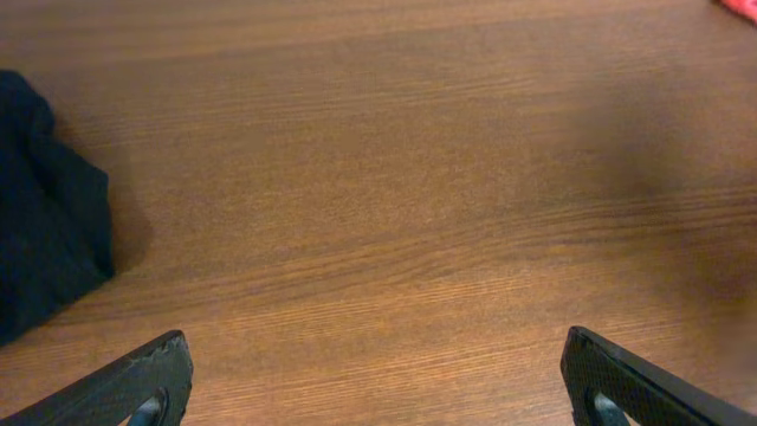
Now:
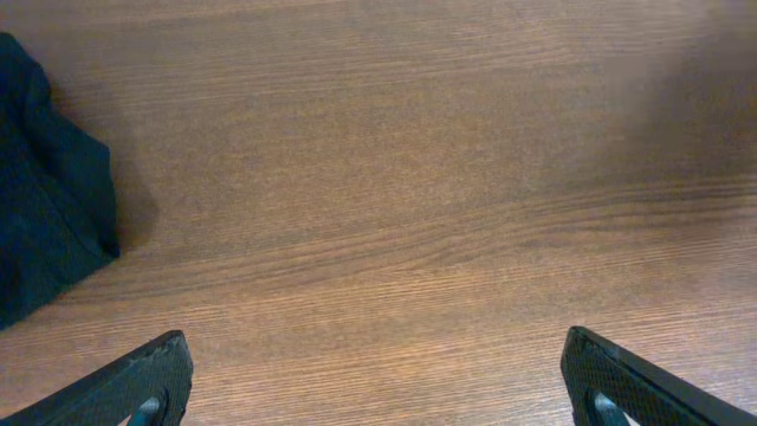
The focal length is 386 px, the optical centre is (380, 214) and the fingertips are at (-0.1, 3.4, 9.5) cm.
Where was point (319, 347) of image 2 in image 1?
[307, 360]
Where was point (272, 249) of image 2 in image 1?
[262, 266]
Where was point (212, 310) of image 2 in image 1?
[202, 327]
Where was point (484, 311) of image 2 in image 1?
[466, 322]
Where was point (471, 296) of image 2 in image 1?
[453, 308]
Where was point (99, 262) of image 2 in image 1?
[95, 282]
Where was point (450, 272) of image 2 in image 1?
[432, 286]
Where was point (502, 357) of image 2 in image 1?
[484, 367]
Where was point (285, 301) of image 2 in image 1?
[275, 316]
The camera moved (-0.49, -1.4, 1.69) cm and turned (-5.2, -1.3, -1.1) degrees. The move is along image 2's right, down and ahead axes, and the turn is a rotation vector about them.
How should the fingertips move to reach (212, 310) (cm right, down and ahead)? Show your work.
Same point in image 1: (202, 327)
Lens distortion: small
Without the rotation = (202, 327) rotated by (5.2, 1.3, 1.1) degrees = (214, 286)
Shift in y = 286 − 310 = -24 px
Pixels from centre = 286 − 214 = 72 px
Depth = (focal length × move down − pixels from centre × move ahead) ÷ shift = (386 × (-1.4) − 72 × 1.69) ÷ (-24) = (-540.4 − 121.68) ÷ (-24) = -662.08 ÷ (-24) = 27.6 cm
Right of the camera ≈ -12.1 cm
Down from the camera ≈ 7.0 cm
Offset = (right, down, depth) − fingertips = (-12.1, 7.0, 27.6) − (-0.1, 3.4, 9.5) = (-12.0, 3.6, 18.1) cm
Between the fingers? no
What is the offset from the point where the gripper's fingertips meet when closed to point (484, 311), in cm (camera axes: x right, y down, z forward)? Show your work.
Same point in image 1: (466, 322)
Lens distortion: small
Without the rotation = (466, 322) rotated by (5.2, 1.3, 1.1) degrees = (472, 287)
Shift in y = 287 − 311 = -24 px
Pixels from centre = 287 − 214 = 73 px
Depth = (focal length × move down − pixels from centre × move ahead) ÷ shift = (386 × (-1.4) − 73 × 1.69) ÷ (-24) = (-540.4 − 123.37) ÷ (-24) = -663.77 ÷ (-24) = 27.7 cm
Right of the camera = (x − centre x) × depth ÷ focal length = (484 − 380) × 27.7 ÷ 386 = 7.5 cm
Down from the camera = (y − centre y) × depth ÷ focal length = (311 − 214) × 27.7 ÷ 386 = 7.0 cm
Offset = (right, down, depth) − fingertips = (7.5, 7.0, 27.7) − (-0.1, 3.4, 9.5) = (7.6, 3.6, 18.2) cm
Between the fingers? no
